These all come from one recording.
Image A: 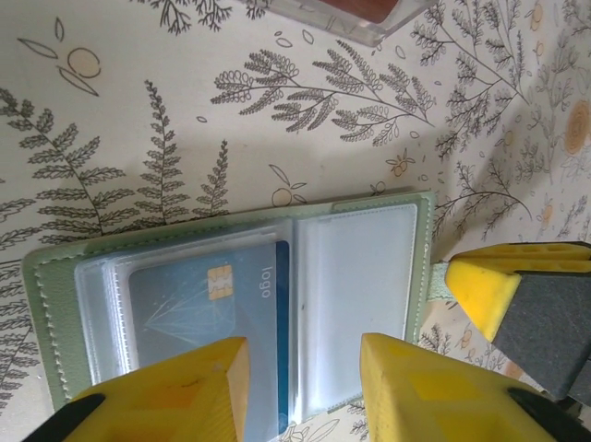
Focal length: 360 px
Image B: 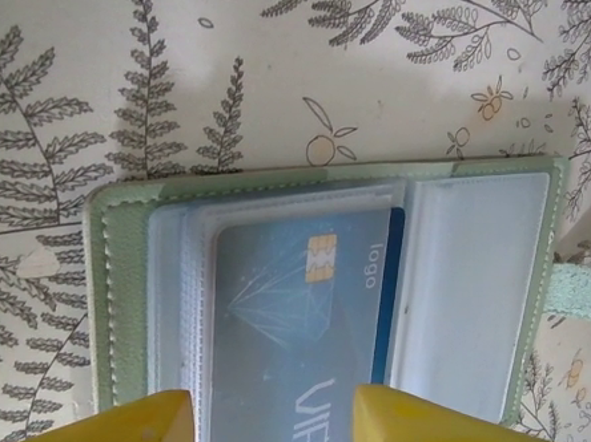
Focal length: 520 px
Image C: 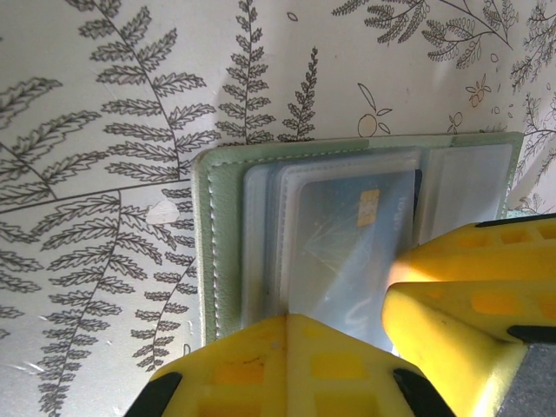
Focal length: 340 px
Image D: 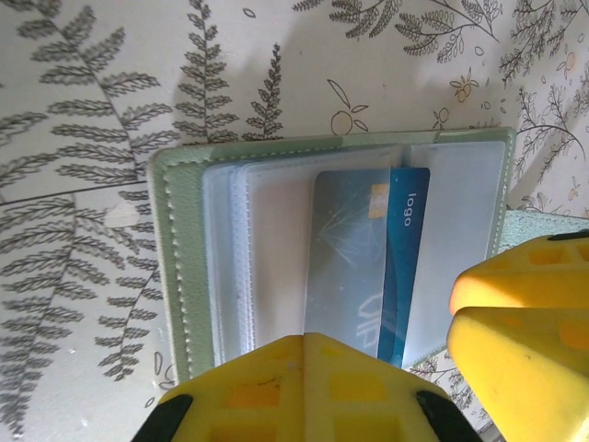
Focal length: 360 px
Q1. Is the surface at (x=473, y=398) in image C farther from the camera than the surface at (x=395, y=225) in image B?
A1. No

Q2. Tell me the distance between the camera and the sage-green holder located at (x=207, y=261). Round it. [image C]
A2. Around 9 cm

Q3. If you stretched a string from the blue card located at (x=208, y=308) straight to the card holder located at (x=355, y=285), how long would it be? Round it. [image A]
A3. Around 7 cm

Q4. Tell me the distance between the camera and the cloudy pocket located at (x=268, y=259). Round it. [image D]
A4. Around 10 cm

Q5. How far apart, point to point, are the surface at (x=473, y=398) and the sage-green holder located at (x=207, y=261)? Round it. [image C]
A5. Around 7 cm

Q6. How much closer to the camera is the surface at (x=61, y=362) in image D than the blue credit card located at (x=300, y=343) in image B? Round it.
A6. 4 cm

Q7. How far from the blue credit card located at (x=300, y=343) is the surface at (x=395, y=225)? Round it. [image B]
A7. Around 4 cm

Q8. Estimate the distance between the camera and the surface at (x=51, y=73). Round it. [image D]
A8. Around 7 cm

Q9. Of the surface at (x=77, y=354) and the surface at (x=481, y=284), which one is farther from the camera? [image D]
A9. The surface at (x=481, y=284)

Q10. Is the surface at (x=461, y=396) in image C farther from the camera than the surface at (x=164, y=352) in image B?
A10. No

